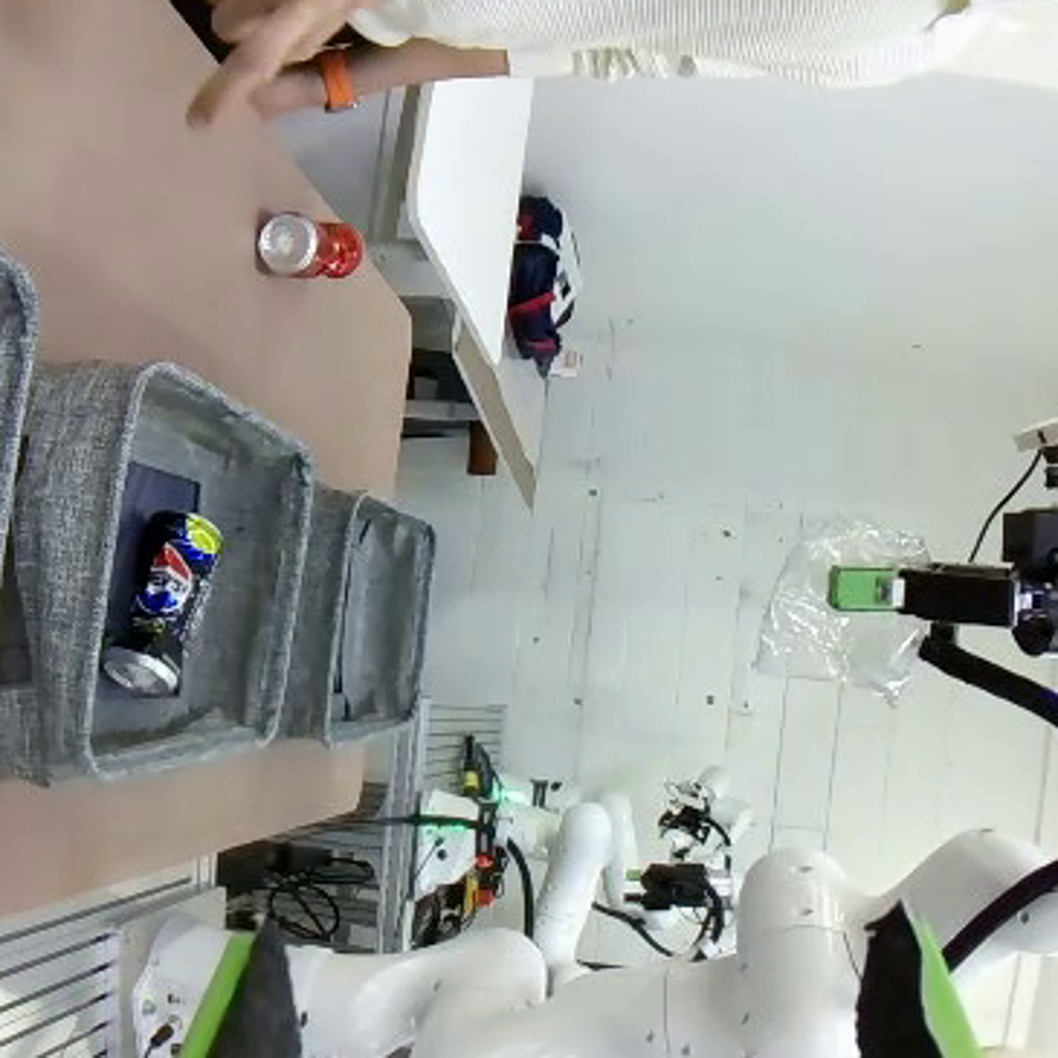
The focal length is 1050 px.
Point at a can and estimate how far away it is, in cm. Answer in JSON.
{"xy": [143, 659], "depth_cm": 62.1}
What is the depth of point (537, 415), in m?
3.268
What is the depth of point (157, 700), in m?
0.707
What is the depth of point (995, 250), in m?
2.538
